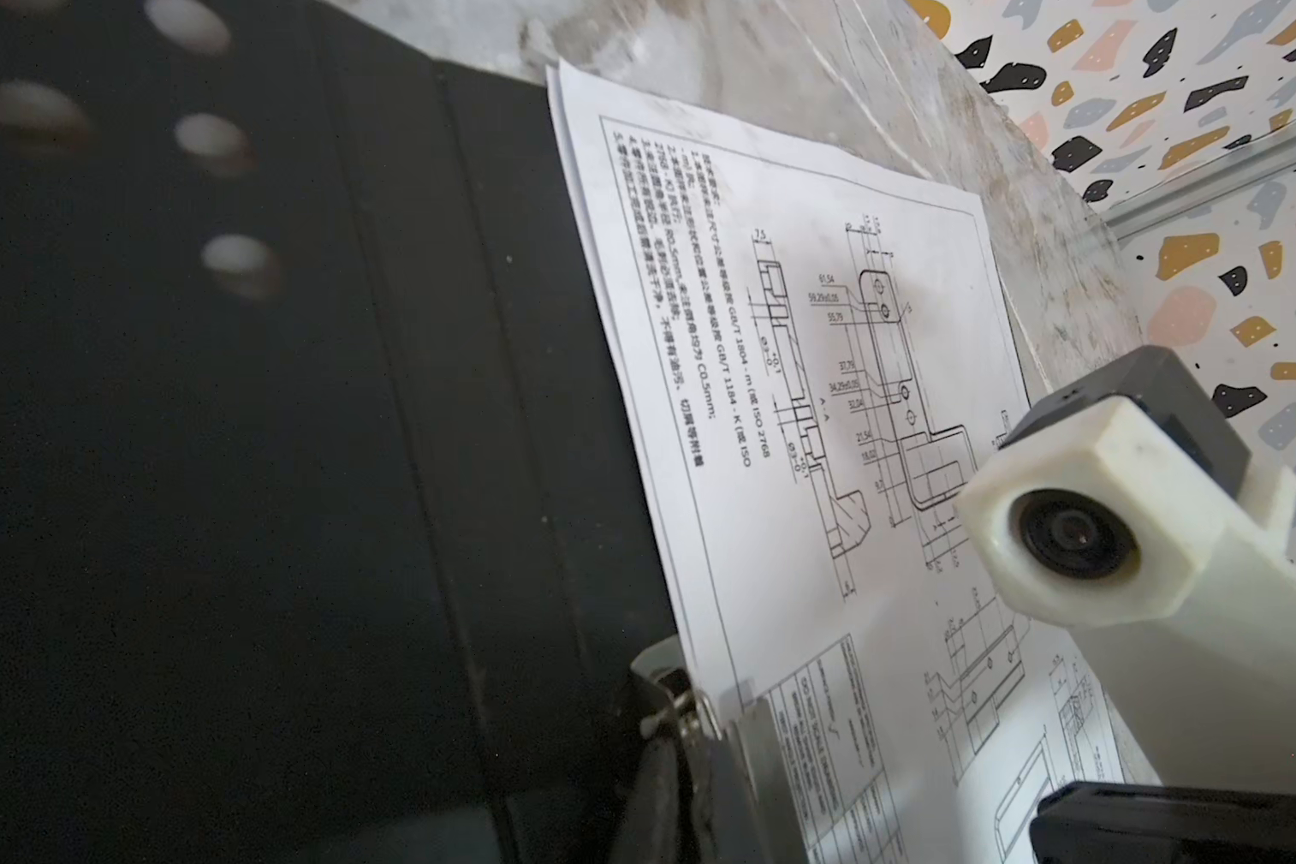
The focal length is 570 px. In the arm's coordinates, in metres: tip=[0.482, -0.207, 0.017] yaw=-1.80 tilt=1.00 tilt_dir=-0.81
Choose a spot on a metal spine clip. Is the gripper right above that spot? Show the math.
Metal spine clip: pixel (675, 713)
Spot straight below the gripper: (667, 779)
Error right in the picture ≈ -0.003 m
Error up in the picture ≈ 0.010 m
Picture right, in the arm's axes = (cos(yaw), sin(yaw)) = (cos(-1.80), sin(-1.80)) = (-0.227, -0.974)
Picture up, in the arm's axes = (-sin(yaw), cos(yaw)) = (0.974, -0.227)
Move = error right × picture right + error up × picture up = -0.003 × (-0.227, -0.974) + 0.010 × (0.974, -0.227) = (0.010, 0.001) m
New position = tip + move = (0.482, -0.207) + (0.010, 0.001) = (0.492, -0.206) m
Length of the move = √(0.010² + 0.001²) = 0.010 m
Lined up (within 0.02 m)? 0.010 < 0.02, so yes
